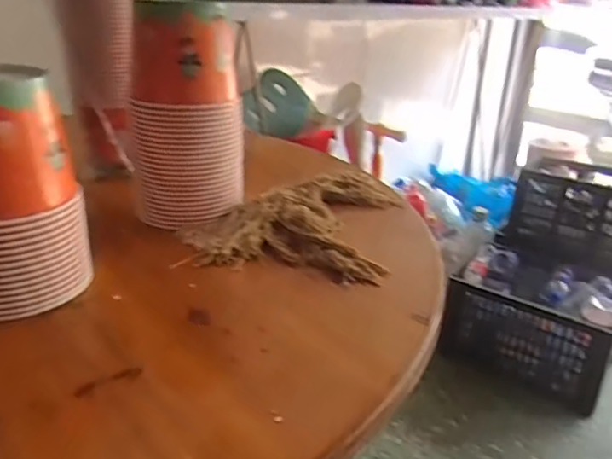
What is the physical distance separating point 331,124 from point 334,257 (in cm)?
119.4

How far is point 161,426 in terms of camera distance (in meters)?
0.467

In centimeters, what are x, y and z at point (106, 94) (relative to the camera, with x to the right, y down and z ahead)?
(-32.6, -22.0, 91.6)

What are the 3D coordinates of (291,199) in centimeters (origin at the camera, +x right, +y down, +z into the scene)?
(-2.4, -4.8, 89.6)

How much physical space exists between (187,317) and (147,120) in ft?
1.024

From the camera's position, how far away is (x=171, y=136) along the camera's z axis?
79.5 cm

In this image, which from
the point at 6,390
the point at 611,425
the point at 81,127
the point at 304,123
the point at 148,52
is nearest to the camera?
the point at 6,390

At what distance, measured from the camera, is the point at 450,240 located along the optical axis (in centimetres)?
202.1

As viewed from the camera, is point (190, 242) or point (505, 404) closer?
point (190, 242)

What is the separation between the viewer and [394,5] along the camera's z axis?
5.745 feet

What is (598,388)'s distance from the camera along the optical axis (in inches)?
67.66

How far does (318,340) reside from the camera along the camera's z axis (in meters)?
0.594

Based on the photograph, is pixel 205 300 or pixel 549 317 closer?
pixel 205 300

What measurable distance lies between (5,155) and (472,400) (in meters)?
1.497

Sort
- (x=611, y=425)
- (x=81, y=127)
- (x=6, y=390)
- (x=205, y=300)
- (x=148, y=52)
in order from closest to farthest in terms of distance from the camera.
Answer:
(x=6, y=390) → (x=205, y=300) → (x=148, y=52) → (x=81, y=127) → (x=611, y=425)

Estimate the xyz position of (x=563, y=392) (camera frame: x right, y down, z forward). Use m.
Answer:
(0.781, 0.492, 1.702)

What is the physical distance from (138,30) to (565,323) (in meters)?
1.421

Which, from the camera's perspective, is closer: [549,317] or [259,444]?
[259,444]

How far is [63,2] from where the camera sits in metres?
0.891

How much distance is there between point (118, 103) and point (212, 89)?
210 mm

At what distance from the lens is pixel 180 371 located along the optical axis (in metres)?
0.532

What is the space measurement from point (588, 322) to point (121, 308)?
139.2cm

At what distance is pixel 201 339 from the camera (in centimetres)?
58.3
